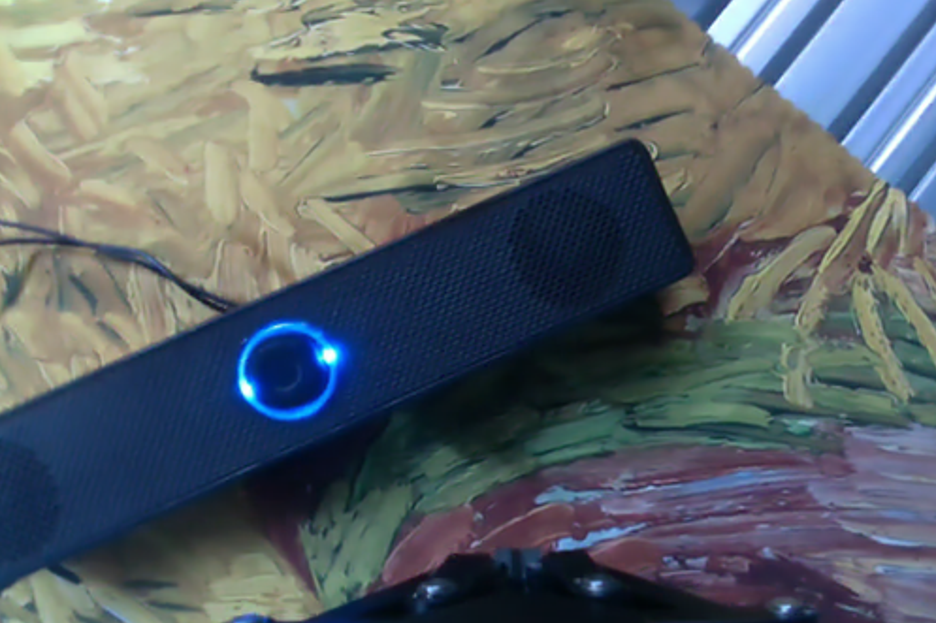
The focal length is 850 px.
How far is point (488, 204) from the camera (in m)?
0.321
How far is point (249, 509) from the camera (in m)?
0.368
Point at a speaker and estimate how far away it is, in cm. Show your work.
Position in the image: (290, 371)
Edge pixels: (251, 306), (315, 444)
Size in the image = √((315 − 251)² + (444 − 306)²) = 152 px
True size ≈ 5.7 cm
Distance from the camera = focal length × true size / size in the image = 850 × 5.7 / 152 = 31.9 cm
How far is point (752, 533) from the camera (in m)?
0.371
